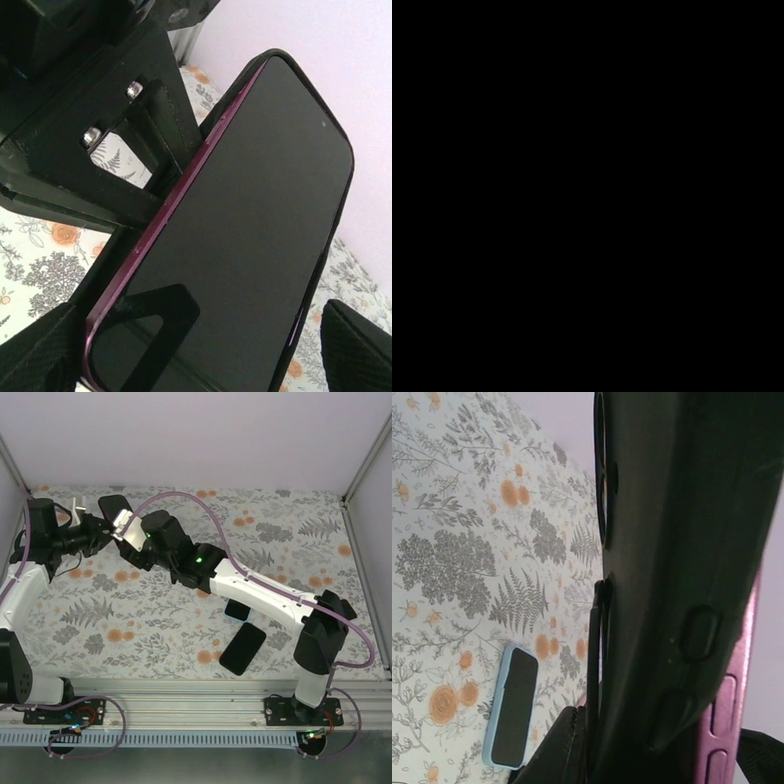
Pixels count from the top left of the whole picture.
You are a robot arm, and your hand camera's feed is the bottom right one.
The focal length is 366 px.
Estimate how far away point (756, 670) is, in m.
0.781
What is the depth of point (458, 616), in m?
0.416
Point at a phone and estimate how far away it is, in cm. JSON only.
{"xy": [673, 560], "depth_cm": 4.2}
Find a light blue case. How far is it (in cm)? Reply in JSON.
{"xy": [514, 706], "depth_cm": 47.5}
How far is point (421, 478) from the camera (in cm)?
38.3
